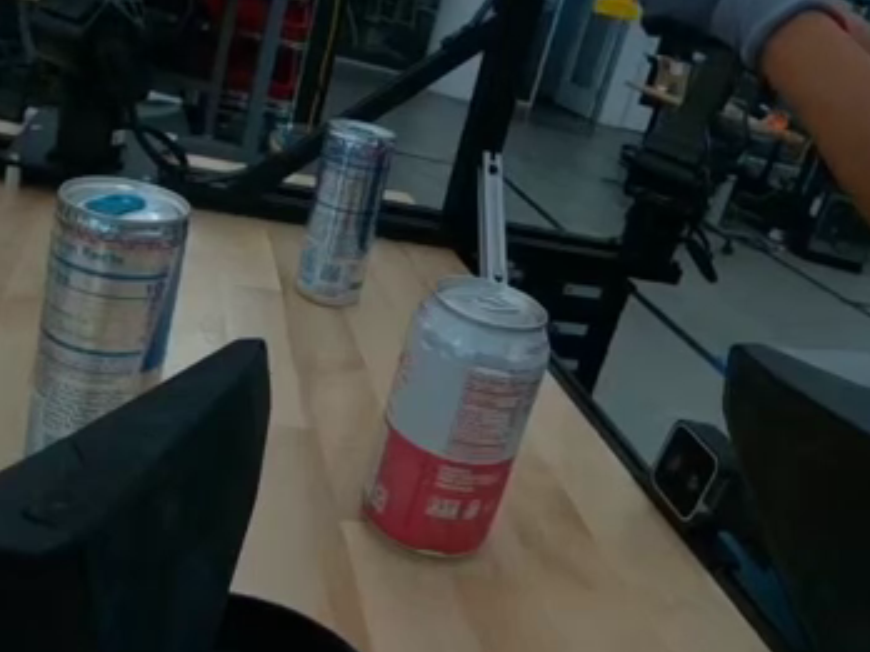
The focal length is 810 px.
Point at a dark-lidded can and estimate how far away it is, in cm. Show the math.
Location: (356, 156)
Endpoints: (322, 303), (365, 124)
Size in the image = √((365 - 322)² + (303 - 124)²) = 184 px
True size ≈ 14.2 cm
Depth = focal length × true size / size in the image = 810 × 14.2 / 184 = 62.5 cm
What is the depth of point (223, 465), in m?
0.087
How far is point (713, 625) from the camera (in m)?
0.390
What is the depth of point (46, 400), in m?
0.333
